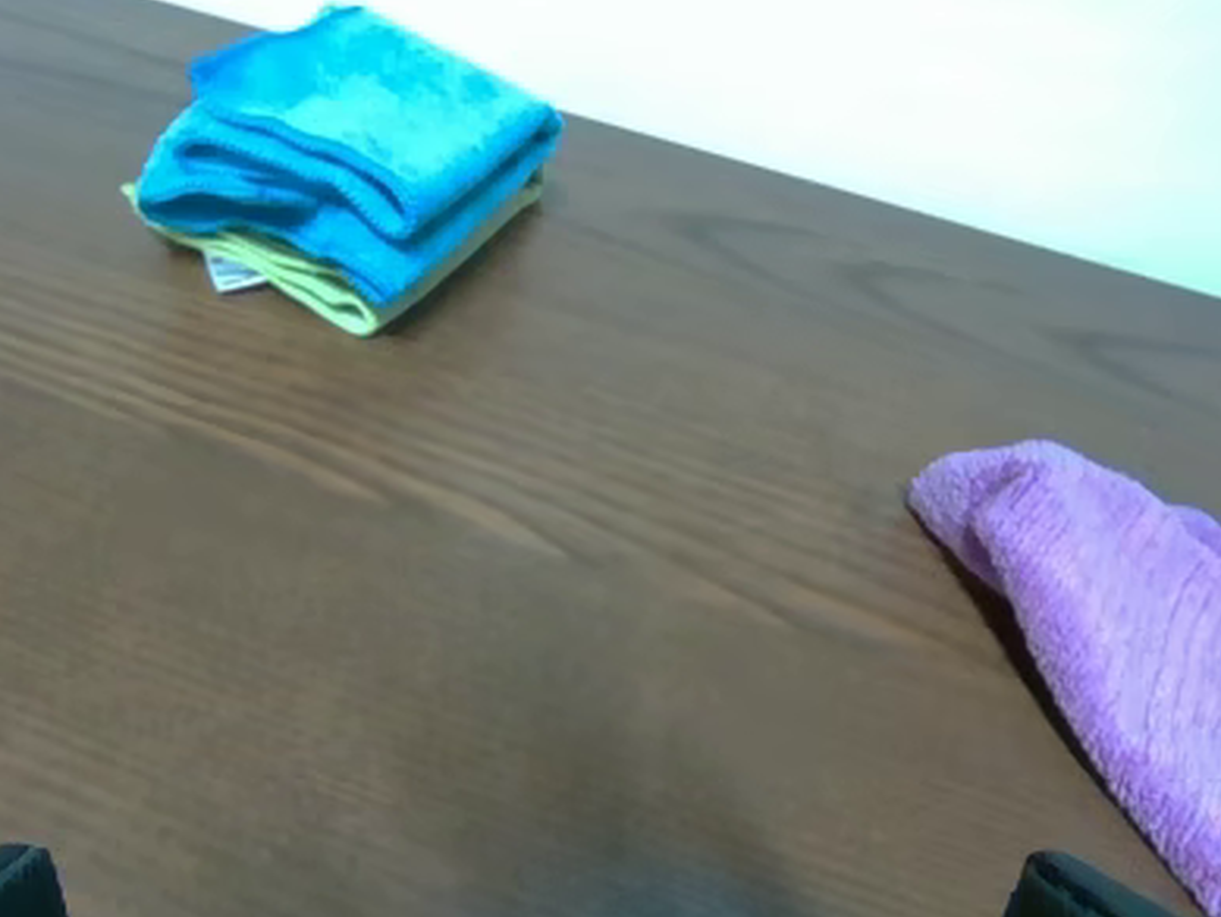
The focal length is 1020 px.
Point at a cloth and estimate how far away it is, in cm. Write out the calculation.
Location: (353, 146)
Opposite edges: (196, 86), (482, 222)
Apparent size = √((482 − 196)² + (222 − 86)²) = 317 px
True size ≈ 11.4 cm
Depth = focal length × true size ÷ apparent size = 1020 × 11.4 ÷ 317 = 36.7 cm
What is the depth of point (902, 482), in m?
0.384
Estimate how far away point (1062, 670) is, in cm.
30.6
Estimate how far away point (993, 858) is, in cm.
27.2
